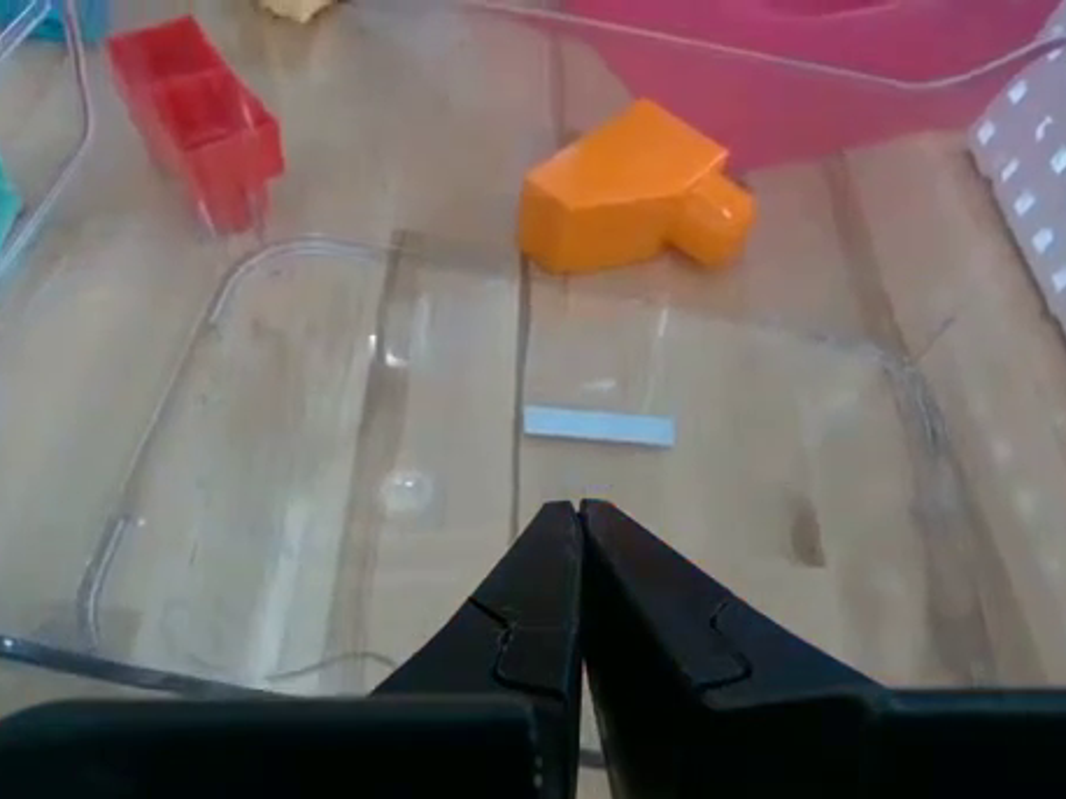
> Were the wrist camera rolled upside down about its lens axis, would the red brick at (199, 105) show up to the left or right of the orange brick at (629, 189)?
Right.
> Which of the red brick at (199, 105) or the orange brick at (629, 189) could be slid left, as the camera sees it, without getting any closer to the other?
The red brick.
